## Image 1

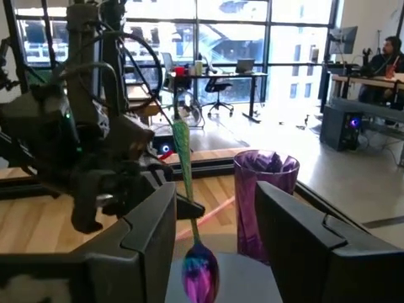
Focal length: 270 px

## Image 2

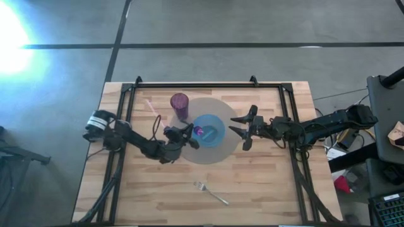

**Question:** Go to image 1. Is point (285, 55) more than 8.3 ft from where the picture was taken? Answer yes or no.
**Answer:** Yes

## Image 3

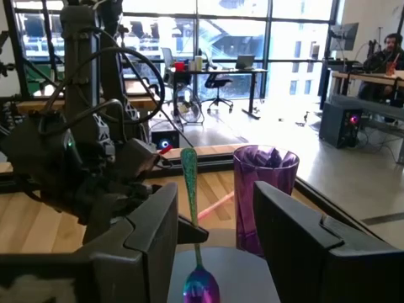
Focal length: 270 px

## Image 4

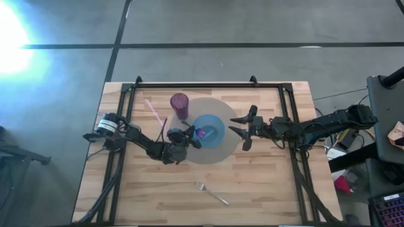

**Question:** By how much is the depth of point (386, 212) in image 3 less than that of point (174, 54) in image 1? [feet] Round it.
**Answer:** 7 ft

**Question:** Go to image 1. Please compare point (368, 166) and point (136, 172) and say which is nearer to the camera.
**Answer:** Point (136, 172)

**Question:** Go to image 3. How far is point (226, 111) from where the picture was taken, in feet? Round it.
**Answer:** ~15 ft

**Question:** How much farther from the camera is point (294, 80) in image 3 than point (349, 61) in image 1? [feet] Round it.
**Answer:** 4 ft

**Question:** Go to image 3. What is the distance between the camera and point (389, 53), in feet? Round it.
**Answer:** ~11 ft

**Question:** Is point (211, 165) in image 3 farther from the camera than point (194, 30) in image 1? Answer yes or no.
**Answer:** No

